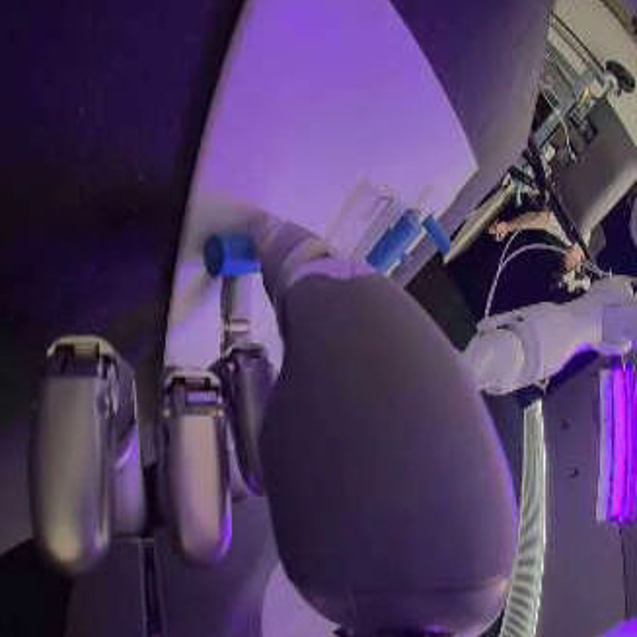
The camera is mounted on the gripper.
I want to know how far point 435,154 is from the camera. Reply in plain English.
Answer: I'd say 19.1 cm.
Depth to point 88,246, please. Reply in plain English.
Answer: Looks like 6.5 cm.
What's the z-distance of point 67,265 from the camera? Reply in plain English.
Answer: I'd say 6.2 cm.
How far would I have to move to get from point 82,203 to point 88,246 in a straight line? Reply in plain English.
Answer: Estimated: 1.5 cm.
